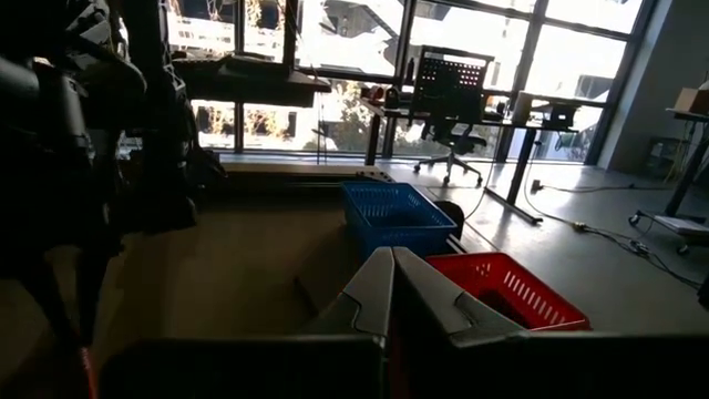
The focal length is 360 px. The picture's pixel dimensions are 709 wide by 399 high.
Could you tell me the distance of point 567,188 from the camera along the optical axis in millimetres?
3735

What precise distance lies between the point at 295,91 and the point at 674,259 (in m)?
2.900

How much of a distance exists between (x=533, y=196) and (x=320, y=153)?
2.076 m

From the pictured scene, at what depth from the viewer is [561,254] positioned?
92.77 inches

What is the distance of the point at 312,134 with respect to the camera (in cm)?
350.4

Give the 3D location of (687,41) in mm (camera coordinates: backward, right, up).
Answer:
(-4054, 3704, 1791)

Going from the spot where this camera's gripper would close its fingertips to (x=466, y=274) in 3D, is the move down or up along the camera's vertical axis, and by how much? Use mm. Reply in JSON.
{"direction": "down", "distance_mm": 59}

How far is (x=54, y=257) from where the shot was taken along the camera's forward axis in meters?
0.367

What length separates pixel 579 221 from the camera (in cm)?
295.1

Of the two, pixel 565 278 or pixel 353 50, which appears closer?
pixel 565 278

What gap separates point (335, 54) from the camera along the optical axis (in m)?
3.365

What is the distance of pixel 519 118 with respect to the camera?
8.358ft

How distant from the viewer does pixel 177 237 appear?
435mm

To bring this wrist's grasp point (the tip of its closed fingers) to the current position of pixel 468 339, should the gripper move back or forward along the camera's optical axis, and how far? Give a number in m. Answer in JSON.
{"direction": "back", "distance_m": 0.054}

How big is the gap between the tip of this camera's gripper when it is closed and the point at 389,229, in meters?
0.305

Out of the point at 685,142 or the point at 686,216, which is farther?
the point at 685,142

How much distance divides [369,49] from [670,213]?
9.889 ft

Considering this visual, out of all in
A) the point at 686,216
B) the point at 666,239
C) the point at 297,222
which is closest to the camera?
the point at 297,222

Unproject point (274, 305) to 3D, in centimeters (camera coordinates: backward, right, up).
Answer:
(-34.6, -8.4, -10.2)

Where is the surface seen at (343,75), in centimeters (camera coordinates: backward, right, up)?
(-344.1, -16.5, 118.0)

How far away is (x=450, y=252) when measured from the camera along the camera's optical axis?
467 mm

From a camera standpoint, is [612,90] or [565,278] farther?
[612,90]

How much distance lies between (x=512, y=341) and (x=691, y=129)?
5.637 metres

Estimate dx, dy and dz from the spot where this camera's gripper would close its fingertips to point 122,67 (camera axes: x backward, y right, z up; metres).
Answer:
(-0.161, -0.192, 0.119)

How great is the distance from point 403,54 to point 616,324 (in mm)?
2774

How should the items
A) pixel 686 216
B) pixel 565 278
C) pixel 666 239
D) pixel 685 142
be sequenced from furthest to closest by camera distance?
pixel 685 142, pixel 686 216, pixel 666 239, pixel 565 278

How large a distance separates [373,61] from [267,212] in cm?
321.0
